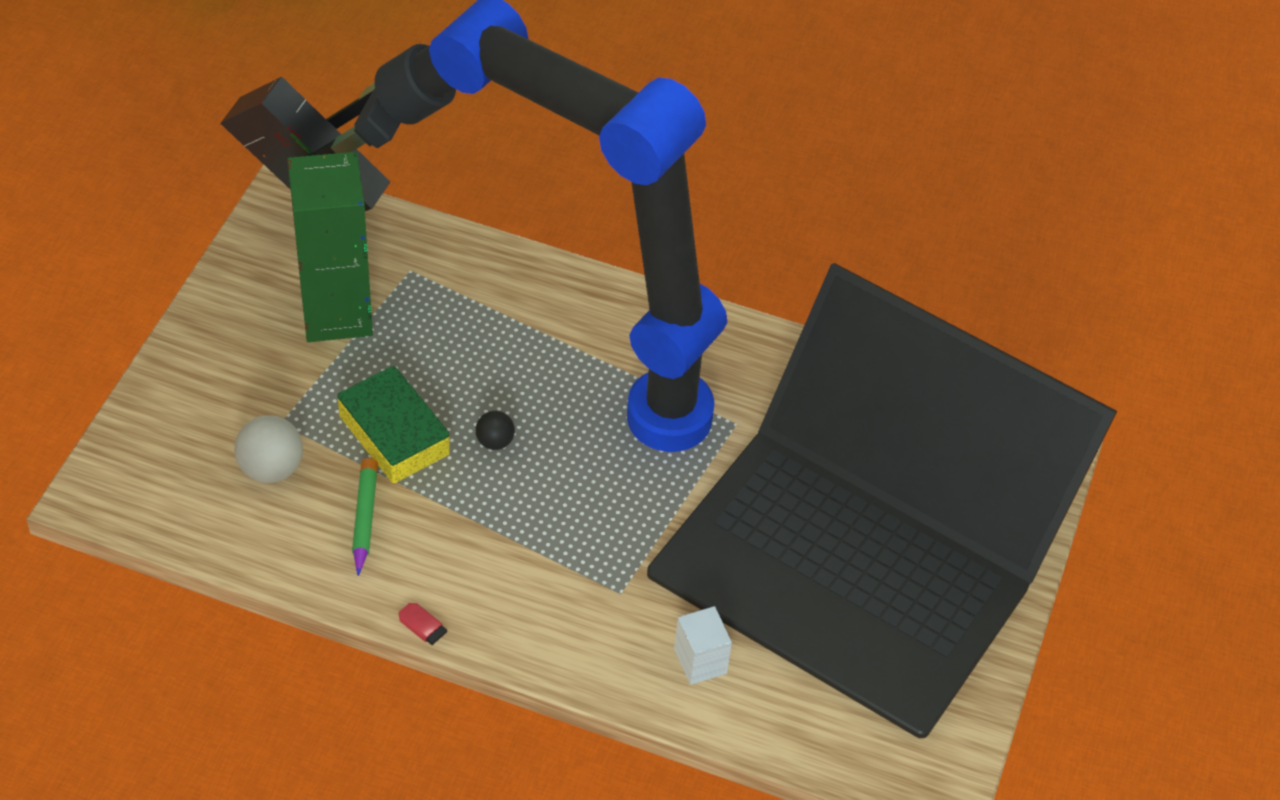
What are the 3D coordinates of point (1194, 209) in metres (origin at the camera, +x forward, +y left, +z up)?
(3.490, -0.857, 0.294)

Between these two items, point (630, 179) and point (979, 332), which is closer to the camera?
point (630, 179)

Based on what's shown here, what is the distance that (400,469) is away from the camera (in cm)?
223.0

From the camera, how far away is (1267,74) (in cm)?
368.6

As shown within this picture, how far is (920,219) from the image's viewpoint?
344.8cm

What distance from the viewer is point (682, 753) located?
82.05 inches

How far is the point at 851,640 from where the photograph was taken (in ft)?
7.035

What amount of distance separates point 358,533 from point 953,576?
57.8 cm

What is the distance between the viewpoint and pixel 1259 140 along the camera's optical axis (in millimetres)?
3591

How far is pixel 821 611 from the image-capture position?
2.163 m

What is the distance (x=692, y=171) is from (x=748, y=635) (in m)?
1.456

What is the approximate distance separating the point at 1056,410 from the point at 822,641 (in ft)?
1.027

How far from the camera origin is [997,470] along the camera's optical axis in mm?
2188

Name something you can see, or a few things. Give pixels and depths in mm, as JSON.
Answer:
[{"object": "laptop", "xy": [888, 502], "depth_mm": 2244}, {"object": "marker", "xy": [364, 512], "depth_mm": 2200}]

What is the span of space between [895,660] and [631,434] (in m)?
0.365

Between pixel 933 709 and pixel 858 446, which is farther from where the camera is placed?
pixel 858 446

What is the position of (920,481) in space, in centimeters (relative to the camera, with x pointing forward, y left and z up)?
(222.5, -27.6, -8.0)

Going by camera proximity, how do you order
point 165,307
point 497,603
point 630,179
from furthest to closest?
point 165,307 > point 497,603 > point 630,179
